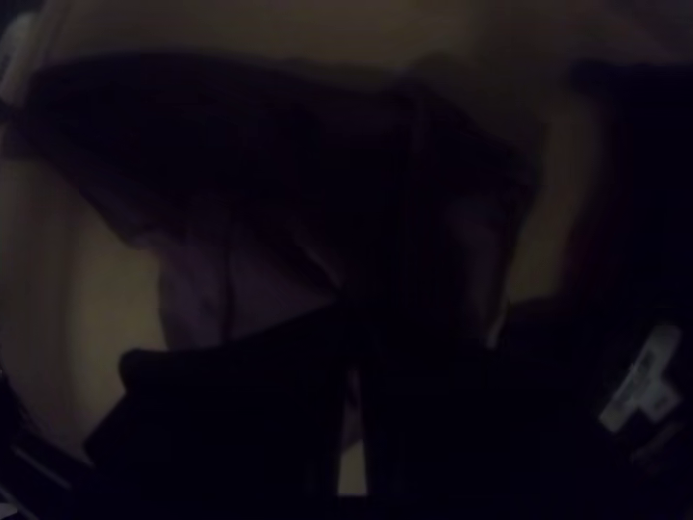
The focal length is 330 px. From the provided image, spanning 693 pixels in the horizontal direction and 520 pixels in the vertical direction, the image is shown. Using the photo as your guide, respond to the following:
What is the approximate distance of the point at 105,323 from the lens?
0.227 metres

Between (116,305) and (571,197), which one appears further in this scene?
(116,305)

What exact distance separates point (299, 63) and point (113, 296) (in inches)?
9.02

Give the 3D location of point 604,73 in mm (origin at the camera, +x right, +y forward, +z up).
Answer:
(162, 133, 110)

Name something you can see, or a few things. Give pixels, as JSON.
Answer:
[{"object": "t-shirt", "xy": [250, 279]}]

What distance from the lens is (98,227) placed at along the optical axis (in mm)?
222

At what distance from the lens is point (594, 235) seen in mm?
147

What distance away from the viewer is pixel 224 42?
18.9 cm

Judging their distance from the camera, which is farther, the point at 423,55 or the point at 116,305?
the point at 116,305

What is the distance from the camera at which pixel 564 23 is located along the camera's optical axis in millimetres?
139

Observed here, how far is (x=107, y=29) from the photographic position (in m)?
0.223

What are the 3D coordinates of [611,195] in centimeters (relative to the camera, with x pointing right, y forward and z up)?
(15.2, 14.2, 3.2)

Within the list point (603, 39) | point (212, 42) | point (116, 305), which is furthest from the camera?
point (116, 305)

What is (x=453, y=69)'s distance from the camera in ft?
0.523

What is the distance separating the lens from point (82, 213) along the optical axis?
0.229 meters

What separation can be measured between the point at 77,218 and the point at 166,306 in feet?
0.545

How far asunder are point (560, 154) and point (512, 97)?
0.140ft

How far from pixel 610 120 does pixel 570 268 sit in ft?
0.313
